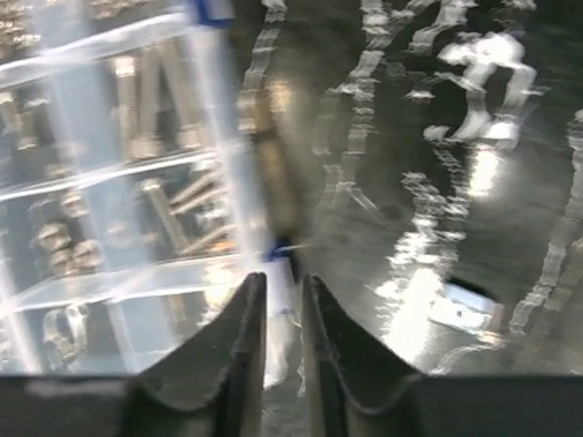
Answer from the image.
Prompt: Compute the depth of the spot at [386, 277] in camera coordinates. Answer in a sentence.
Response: Its depth is about 23.3 cm.

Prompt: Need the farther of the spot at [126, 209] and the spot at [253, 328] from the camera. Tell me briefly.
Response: The spot at [126, 209], by depth.

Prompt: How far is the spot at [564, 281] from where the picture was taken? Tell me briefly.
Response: Roughly 21.3 cm from the viewpoint.

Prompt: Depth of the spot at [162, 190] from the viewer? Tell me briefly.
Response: Looks like 24.8 cm.

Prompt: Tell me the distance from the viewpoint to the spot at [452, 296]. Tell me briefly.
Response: 22.7 cm from the camera.

